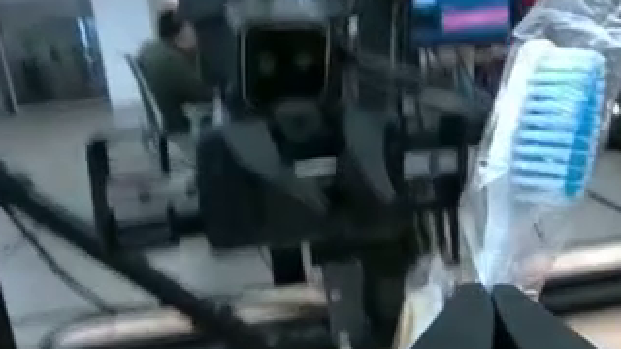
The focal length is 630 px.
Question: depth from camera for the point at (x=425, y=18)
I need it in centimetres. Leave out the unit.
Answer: 103.4

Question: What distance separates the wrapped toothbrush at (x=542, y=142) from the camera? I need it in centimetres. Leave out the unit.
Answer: 11.3

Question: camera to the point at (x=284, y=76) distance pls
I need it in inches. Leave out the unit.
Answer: 12.7

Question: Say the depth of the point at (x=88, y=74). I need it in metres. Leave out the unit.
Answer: 5.156

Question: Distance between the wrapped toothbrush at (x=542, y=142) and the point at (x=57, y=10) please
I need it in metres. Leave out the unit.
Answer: 5.442

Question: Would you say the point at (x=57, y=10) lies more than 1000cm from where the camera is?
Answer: no

